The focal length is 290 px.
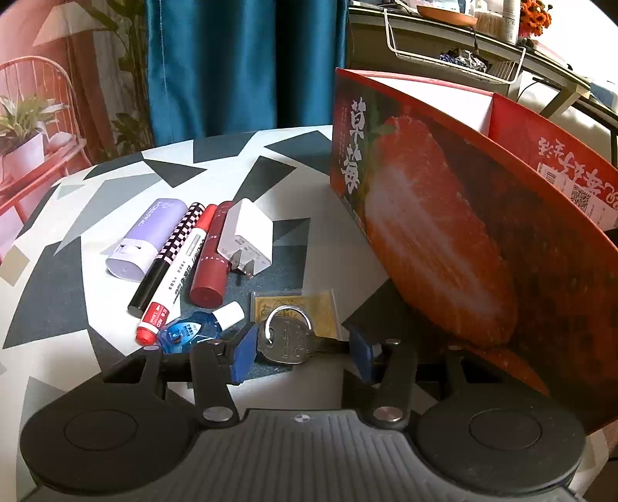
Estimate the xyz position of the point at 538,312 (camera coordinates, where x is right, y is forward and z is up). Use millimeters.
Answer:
(83, 77, -19)

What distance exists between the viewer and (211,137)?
407 mm

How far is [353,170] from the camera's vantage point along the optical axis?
22.4 centimetres

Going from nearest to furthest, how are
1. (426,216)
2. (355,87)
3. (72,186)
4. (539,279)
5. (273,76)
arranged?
1. (539,279)
2. (426,216)
3. (355,87)
4. (72,186)
5. (273,76)

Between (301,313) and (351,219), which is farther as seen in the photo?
(351,219)

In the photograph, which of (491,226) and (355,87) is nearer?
(491,226)

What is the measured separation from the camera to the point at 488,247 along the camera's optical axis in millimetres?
100

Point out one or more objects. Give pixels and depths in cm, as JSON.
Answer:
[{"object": "lilac case", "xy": [146, 235], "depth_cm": 20.0}, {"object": "red strawberry box", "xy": [443, 231], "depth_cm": 12.9}, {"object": "blue correction tape", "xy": [192, 331], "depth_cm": 14.9}, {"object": "teal curtain", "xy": [240, 65], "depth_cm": 34.7}, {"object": "silver padlock", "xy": [286, 340], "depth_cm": 15.4}, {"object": "white charger plug", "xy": [247, 239], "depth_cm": 18.1}]

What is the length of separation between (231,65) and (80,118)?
23.13 inches

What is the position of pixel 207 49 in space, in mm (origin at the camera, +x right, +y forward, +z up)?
(-140, 321, 306)

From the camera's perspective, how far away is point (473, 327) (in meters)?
0.12

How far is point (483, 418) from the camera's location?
0.05 m

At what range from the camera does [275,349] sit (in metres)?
0.15

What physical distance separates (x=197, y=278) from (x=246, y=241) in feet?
0.13

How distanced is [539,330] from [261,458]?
0.323 ft

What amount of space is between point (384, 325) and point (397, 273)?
1.48 inches

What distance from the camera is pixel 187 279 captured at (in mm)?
195

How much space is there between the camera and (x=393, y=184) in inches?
6.61
